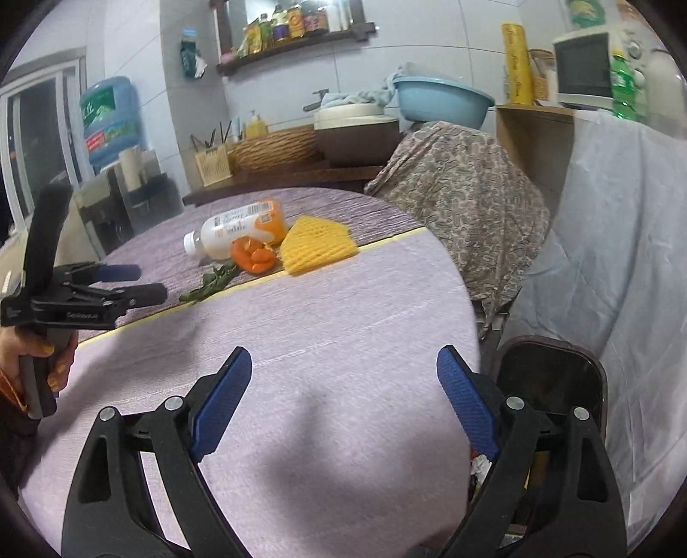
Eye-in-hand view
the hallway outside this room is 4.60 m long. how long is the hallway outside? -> the hallway is 4.60 m long.
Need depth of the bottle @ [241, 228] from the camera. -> About 0.307 m.
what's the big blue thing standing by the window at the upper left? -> it's a large water cooler jug.
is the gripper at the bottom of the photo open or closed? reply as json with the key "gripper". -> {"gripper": "open"}
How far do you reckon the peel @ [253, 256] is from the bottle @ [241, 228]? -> About 0.050 m apart.
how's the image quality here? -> a bit soft and hazy
